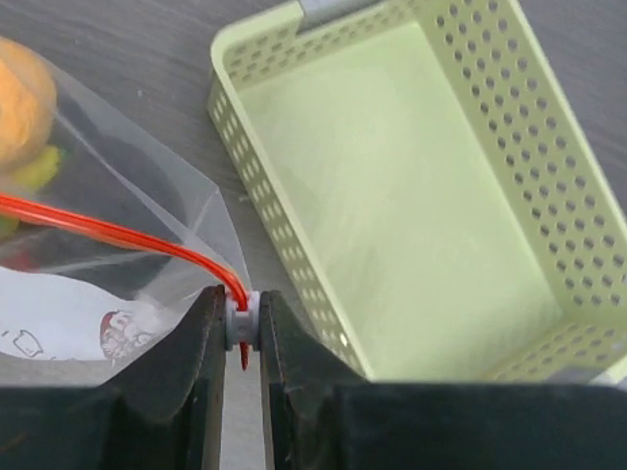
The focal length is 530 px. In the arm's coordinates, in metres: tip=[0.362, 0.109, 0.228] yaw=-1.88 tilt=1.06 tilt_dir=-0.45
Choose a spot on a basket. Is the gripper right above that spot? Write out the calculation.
Basket: pixel (562, 176)
Spot straight below the gripper: (170, 315)
Gap right in the image ≈ 0.262 m
Gap up in the image ≈ 0.095 m
Image right, in the arm's axes = (cos(yaw), sin(yaw)) = (cos(-1.88), sin(-1.88)) = (-0.304, -0.953)
Image up, in the arm's axes = (-sin(yaw), cos(yaw)) = (0.953, -0.304)
Move = gap right × image right + gap up × image up = 0.262 × (-0.304, -0.953) + 0.095 × (0.953, -0.304) = (0.011, -0.279) m
New position = tip + move = (0.362, 0.109) + (0.011, -0.279) = (0.373, -0.170) m
Distance to move = √(0.011² + (-0.279)²) = 0.279 m
Lined up (within 0.02 m)? 0.279 ≥ 0.02, so no
